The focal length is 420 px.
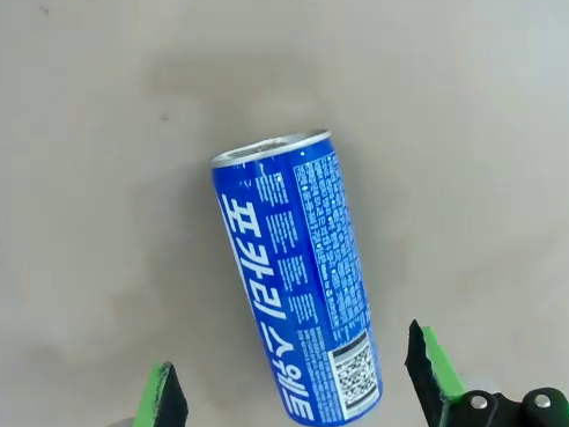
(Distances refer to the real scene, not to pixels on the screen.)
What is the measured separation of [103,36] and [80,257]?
0.348ft

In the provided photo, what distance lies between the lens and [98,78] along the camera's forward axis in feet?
0.570

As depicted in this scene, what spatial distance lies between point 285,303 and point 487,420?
0.092 m

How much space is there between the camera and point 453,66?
20.9 cm

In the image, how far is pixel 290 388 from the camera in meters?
0.178

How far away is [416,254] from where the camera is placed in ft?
0.737

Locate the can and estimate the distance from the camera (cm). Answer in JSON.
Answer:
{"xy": [298, 277], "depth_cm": 15.8}

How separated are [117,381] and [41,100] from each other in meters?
0.150

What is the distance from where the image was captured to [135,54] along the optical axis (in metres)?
0.176

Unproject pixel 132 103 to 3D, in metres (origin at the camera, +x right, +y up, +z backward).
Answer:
(-0.069, 0.051, -0.179)

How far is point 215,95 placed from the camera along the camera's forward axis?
0.613 ft

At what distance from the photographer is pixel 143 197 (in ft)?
0.619

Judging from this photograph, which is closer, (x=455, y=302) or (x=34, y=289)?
(x=34, y=289)

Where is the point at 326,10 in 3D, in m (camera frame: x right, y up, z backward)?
(0.021, 0.099, -0.190)

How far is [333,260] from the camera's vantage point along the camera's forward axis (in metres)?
0.161

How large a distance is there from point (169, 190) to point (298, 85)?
79 mm

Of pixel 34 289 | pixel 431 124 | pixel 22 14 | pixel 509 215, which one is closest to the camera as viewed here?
pixel 22 14

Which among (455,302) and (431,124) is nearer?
(431,124)
